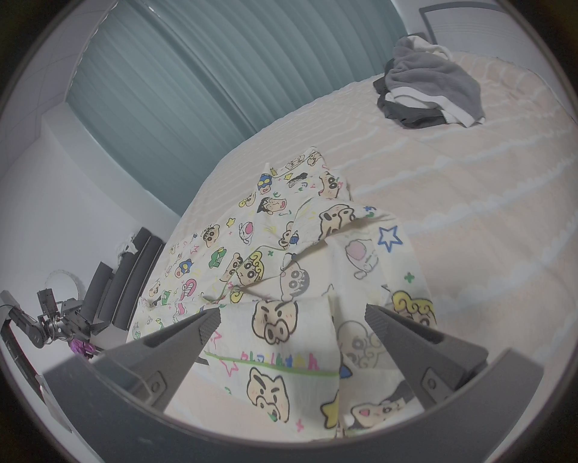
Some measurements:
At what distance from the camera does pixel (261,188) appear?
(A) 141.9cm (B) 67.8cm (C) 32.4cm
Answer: (C) 32.4cm
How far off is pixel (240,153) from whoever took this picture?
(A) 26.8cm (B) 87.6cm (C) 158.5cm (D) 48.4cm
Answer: (B) 87.6cm
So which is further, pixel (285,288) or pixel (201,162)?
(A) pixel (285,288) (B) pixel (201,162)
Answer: (B) pixel (201,162)
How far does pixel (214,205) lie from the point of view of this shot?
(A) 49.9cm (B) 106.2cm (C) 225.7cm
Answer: (A) 49.9cm
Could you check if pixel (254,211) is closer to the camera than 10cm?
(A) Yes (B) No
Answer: (B) No
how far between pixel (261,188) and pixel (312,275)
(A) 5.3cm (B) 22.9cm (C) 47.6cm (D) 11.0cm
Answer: (B) 22.9cm
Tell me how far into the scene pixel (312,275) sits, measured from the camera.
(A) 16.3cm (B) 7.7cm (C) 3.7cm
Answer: (A) 16.3cm
